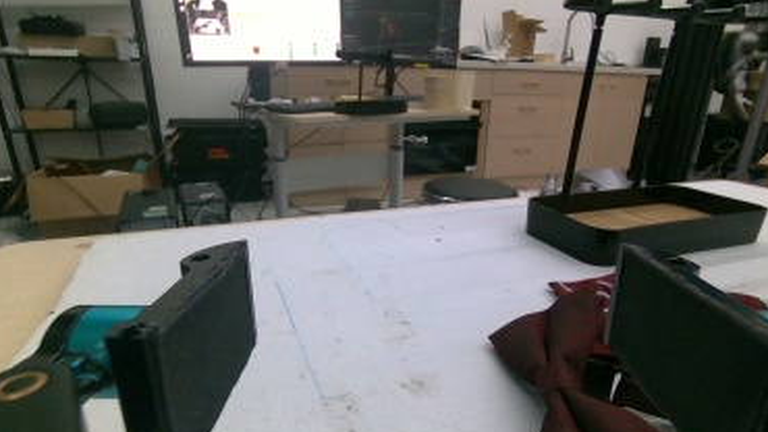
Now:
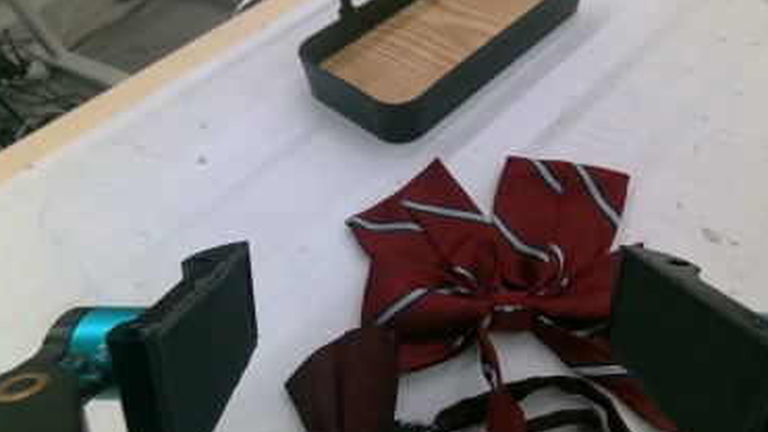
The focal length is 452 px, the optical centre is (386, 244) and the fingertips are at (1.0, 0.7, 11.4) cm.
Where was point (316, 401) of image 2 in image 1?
[522, 335]
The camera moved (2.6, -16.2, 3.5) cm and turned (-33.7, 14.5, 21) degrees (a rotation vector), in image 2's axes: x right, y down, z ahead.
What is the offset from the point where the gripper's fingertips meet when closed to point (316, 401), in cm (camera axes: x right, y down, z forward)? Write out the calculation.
Same point in image 1: (522, 335)
Lens distortion: small
Corrected for the turn = (522, 335) rotated by (33.7, -14.5, -21) degrees = (382, 28)
Parallax in y = 28 - 401 = -373 px
Pixels from centre = 28 - 244 = -216 px
Depth = (focal length · move down - pixels from centre · move ahead) / parallax = (452 · (-16.2) - (-216) · 3.5) / (-373) = (-7322.4 - (-756)) / (-373) = -6566.4 / (-373) = 17.6 cm
Right of the camera = (x - centre x) · depth / focal length = (316 - 386) · 17.6 / 452 = -2.7 cm
Down from the camera = (y - centre y) · depth / focal length = (401 - 244) · 17.6 / 452 = 6.1 cm
Offset = (right, down, depth) - fingertips = (-2.7, 6.1, 17.6) - (1.0, 0.7, 11.4) = (-3.7, 5.4, 6.2) cm
Is that point where the fingertips would close? no
